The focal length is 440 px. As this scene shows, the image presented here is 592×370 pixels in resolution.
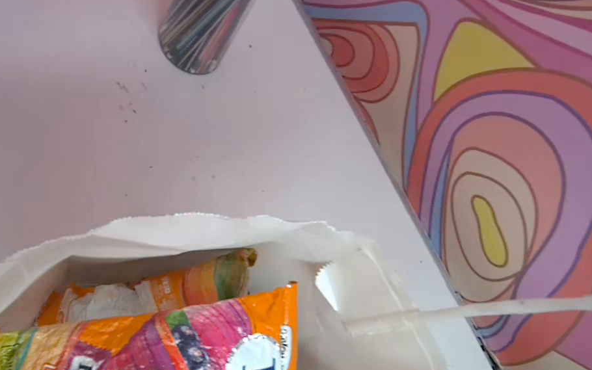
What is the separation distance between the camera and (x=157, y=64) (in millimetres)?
523

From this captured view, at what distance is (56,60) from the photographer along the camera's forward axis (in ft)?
1.490

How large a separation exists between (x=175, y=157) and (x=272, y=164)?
126mm

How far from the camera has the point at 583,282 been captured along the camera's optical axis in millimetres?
587

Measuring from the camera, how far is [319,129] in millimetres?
621

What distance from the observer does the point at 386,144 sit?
727 mm

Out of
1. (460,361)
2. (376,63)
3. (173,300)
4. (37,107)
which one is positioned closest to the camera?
(173,300)

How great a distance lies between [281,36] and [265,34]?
2.6cm

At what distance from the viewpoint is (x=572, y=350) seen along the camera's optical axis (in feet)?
2.034

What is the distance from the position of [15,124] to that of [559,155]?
1.922 feet

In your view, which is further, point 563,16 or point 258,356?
point 563,16

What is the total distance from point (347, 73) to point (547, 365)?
472 millimetres

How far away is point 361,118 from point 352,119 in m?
0.017

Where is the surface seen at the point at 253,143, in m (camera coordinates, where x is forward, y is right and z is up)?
(0.554, -0.057, 0.046)

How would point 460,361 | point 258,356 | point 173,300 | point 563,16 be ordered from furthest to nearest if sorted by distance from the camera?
point 460,361
point 563,16
point 173,300
point 258,356

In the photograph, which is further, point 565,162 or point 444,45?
point 444,45

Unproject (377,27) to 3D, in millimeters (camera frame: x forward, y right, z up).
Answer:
(686, 102, 199)

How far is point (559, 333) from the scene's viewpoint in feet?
2.043

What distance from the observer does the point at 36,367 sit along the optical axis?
158 mm

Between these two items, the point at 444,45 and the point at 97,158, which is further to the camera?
the point at 444,45

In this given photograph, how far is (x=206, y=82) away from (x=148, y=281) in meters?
0.356

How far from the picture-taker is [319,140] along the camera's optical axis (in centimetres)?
61.3

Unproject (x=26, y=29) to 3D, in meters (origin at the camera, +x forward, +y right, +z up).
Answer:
(0.450, -0.293, 0.161)
